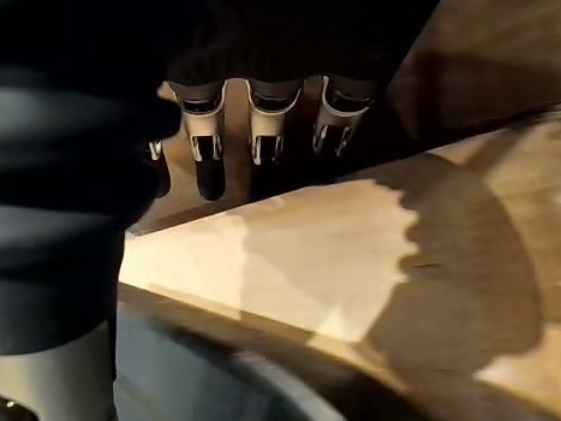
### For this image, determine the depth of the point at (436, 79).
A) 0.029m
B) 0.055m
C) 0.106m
C)

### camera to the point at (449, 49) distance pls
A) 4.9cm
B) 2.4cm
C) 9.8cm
C)

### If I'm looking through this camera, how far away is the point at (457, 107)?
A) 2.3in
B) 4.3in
B)

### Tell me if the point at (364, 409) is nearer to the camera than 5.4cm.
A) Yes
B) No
B)

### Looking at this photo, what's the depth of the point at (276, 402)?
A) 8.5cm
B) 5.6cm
A)

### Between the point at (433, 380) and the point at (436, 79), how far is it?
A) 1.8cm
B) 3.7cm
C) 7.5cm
C)

